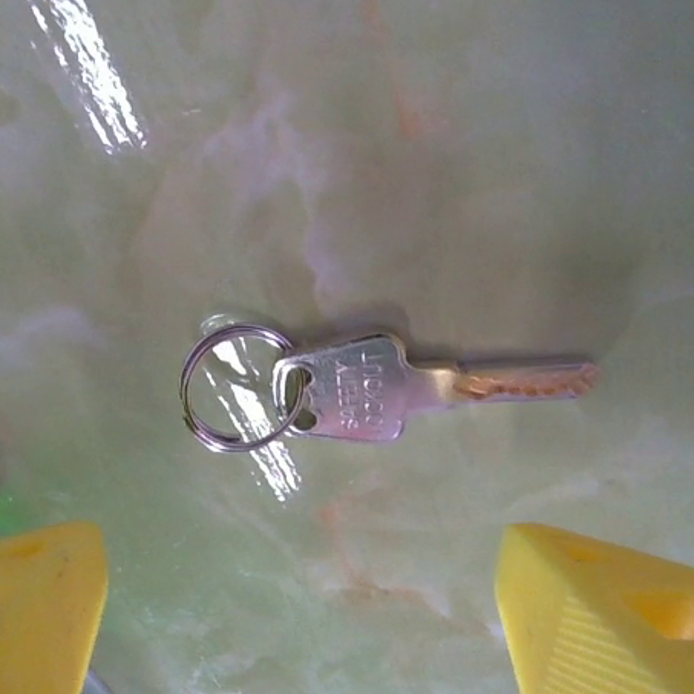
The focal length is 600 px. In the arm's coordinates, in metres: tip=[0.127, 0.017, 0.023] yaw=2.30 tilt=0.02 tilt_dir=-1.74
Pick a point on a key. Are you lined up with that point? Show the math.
Key: pixel (359, 385)
Going straight down, the gripper lands at: (301, 446)
Error right in the image ≈ 0.009 m
Error up in the image ≈ 0.015 m
Image right, in the arm's axes = (cos(yaw), sin(yaw)) = (cos(2.30), sin(2.30)) = (-0.666, 0.746)
Image up, in the arm's axes = (-sin(yaw), cos(yaw)) = (-0.746, -0.666)
Move = error right * image right + error up * image up = 0.009 * (-0.666, 0.746) + 0.015 * (-0.746, -0.666) = (-0.017, -0.003) m
Goal = tip + move = (0.127, 0.017) + (-0.017, -0.003) = (0.110, 0.014) m
Length of the move = sqrt((-0.017)^2 + (-0.003)^2) = 0.017 m
Lined up (within 0.02 m)? 0.017 < 0.02, so yes
